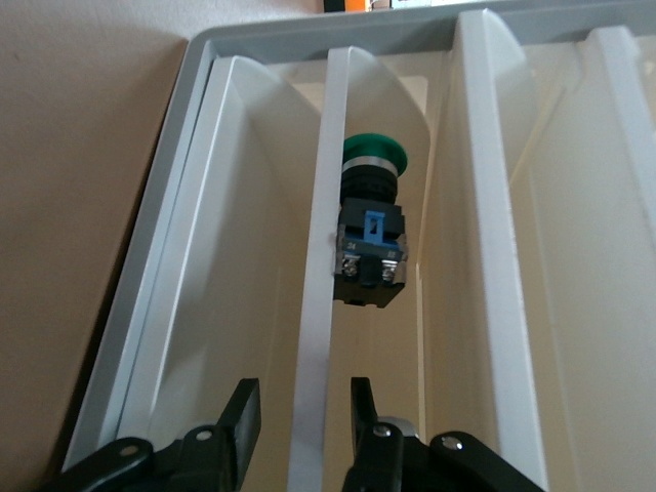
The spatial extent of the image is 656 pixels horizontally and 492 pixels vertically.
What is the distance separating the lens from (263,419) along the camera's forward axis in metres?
0.28

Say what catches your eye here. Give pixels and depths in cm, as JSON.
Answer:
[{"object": "button", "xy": [370, 232], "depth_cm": 17.0}]

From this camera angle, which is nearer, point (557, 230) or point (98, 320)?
point (98, 320)

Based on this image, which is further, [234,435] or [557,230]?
[557,230]

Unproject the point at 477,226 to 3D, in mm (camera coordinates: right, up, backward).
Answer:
(54, 9, -148)

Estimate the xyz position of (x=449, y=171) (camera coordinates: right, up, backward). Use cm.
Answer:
(6.3, 4.2, -21.3)

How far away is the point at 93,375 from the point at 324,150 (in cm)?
13.3

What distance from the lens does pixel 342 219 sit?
170 millimetres

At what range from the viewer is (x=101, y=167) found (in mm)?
158

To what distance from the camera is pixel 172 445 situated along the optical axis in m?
0.12

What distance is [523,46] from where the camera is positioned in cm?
21.0

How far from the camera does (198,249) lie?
0.616ft

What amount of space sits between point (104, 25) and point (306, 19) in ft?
0.33

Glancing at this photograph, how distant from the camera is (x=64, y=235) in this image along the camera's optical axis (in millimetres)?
141

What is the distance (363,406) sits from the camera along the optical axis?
135 mm

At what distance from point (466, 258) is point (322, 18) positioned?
149mm

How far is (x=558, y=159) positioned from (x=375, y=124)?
111 mm

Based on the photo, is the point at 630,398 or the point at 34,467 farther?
the point at 630,398
